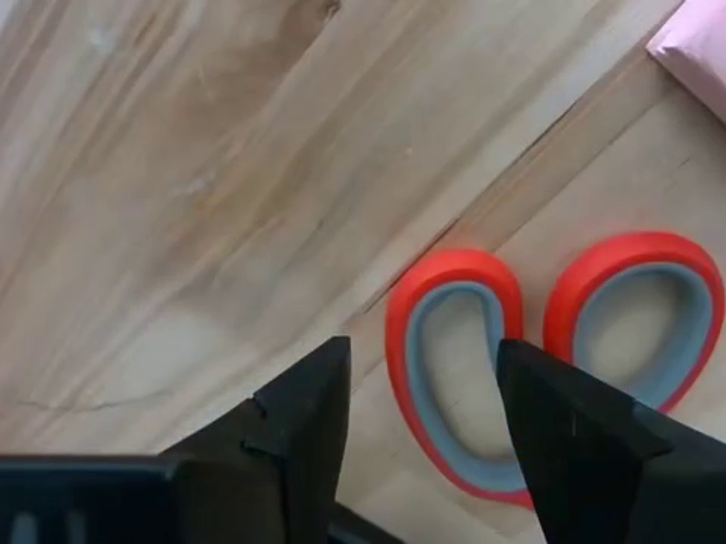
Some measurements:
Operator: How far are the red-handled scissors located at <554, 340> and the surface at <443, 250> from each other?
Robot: That's roughly 0.031 metres.
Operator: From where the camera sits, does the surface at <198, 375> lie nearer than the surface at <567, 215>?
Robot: No.
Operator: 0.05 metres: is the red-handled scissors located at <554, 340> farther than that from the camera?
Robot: Yes.
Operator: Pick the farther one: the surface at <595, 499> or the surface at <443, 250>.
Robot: The surface at <443, 250>, I'd say.
